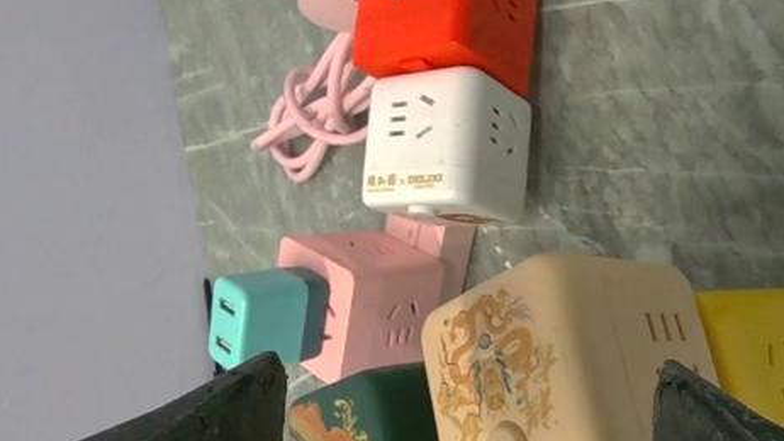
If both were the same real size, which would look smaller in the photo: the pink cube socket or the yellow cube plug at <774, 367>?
the pink cube socket

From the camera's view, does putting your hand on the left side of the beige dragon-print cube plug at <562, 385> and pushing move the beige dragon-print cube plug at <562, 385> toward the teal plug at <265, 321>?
no

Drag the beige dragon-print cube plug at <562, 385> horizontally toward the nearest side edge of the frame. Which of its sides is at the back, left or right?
left

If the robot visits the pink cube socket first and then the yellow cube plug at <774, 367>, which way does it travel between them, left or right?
right

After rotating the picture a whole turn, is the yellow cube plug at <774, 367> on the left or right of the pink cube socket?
right

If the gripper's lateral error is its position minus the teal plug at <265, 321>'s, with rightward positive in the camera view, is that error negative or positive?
positive

